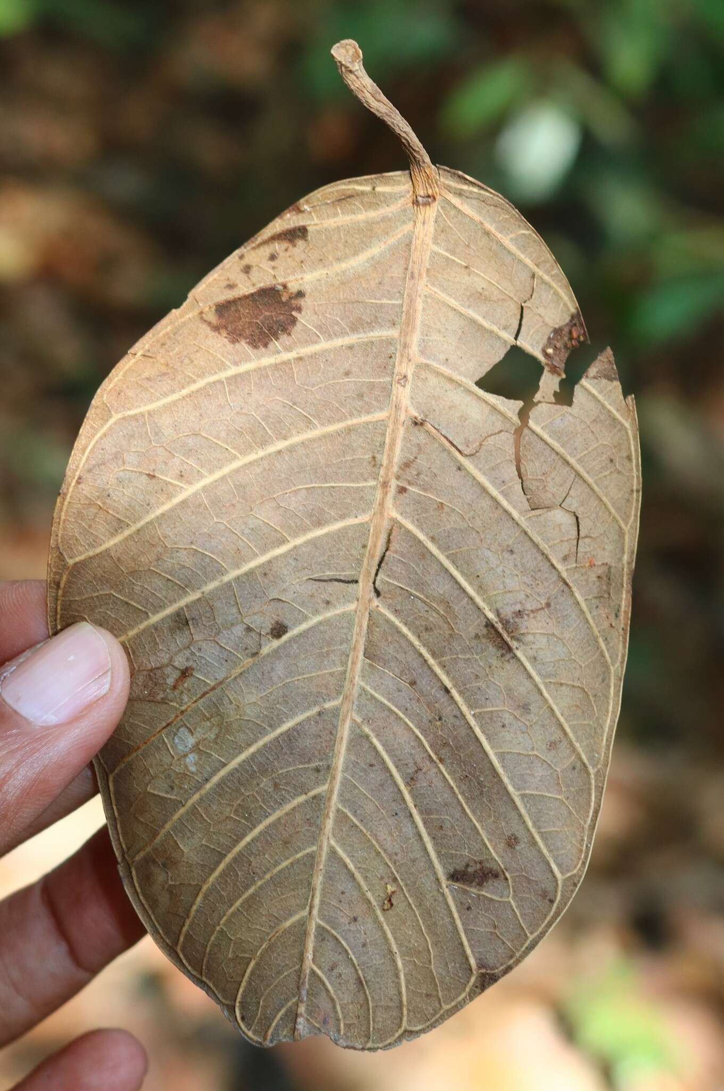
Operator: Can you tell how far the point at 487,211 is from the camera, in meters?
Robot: 0.223 m
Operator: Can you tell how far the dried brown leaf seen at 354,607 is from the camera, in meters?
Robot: 0.223 m
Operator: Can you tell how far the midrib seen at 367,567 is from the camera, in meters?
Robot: 0.222 m
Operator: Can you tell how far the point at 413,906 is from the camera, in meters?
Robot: 0.226 m
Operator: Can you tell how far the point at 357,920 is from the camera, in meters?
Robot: 0.226 m
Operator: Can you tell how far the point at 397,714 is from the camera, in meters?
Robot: 0.224 m
